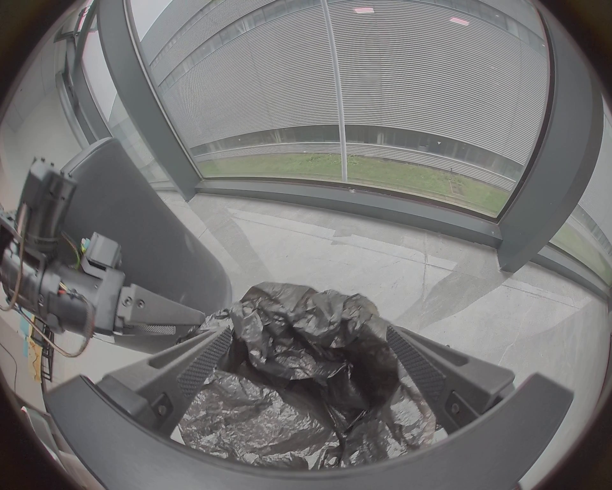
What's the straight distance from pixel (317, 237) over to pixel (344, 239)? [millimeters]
76 millimetres

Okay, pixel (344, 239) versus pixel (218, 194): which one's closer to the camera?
pixel (344, 239)

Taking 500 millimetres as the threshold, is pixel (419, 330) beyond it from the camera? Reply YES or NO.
NO

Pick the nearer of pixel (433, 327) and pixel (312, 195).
pixel (433, 327)

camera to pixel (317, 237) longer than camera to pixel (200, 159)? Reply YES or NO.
NO

